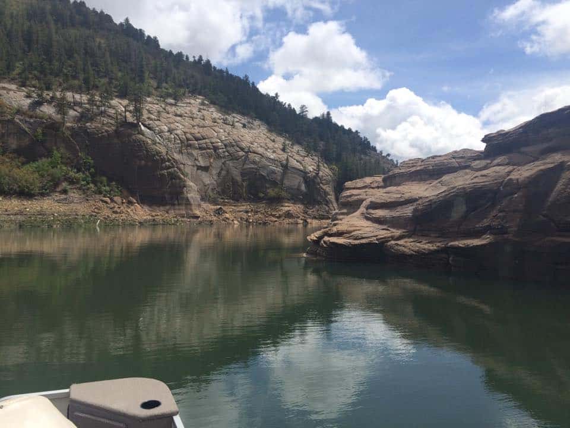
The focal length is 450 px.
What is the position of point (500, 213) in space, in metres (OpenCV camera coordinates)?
(14.67, -0.02, 30.98)

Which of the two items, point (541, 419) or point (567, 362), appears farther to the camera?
point (567, 362)

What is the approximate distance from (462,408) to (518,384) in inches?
111

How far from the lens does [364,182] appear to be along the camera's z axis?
175 ft

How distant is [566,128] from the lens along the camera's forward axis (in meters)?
30.8

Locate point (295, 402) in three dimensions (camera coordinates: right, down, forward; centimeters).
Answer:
(27, 495, 1196)

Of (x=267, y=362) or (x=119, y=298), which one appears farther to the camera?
(x=119, y=298)

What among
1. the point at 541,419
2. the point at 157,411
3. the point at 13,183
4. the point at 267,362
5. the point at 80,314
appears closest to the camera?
the point at 157,411

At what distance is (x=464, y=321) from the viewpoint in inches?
808

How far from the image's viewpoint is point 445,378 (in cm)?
1388

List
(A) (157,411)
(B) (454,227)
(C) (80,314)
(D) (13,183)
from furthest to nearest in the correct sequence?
(D) (13,183) > (B) (454,227) > (C) (80,314) > (A) (157,411)

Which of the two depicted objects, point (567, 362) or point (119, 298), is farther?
point (119, 298)

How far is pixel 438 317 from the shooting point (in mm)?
21391

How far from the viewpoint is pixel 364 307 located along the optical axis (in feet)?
77.0

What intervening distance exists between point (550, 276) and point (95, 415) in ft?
97.5

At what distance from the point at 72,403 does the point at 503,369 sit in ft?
42.8

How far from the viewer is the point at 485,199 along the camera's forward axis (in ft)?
107

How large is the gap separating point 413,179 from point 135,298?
2971cm

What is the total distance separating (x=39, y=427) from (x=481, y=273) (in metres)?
31.6

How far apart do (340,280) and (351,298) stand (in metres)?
5.77

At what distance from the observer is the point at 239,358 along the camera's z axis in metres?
15.1

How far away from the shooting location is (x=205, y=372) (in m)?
13.6

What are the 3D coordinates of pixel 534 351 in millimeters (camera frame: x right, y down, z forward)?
(9056, 4964, 16484)
